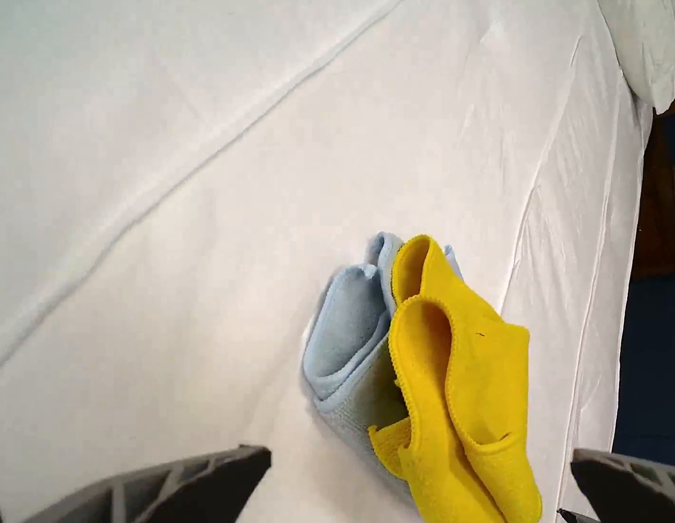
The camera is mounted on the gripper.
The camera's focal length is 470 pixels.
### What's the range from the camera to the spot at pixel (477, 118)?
17.2 inches

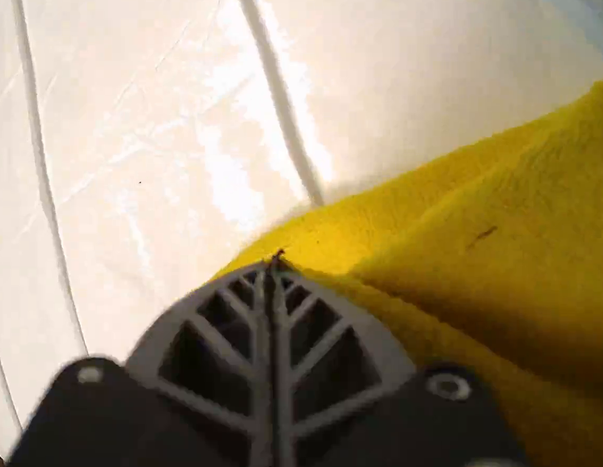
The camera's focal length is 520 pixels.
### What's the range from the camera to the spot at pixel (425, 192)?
5.7 inches

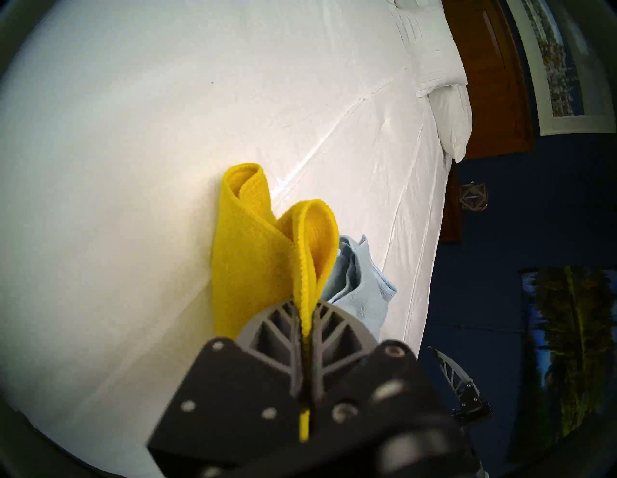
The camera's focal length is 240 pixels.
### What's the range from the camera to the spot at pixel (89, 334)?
3.4 inches

